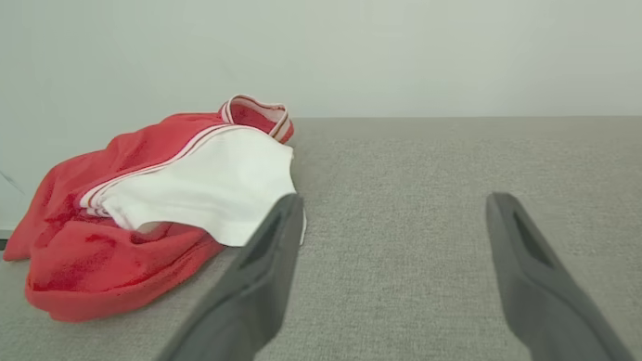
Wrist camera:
### Determine whether the garment at pixel 163,197 is wider than 30 centimetres. True or false?
False.

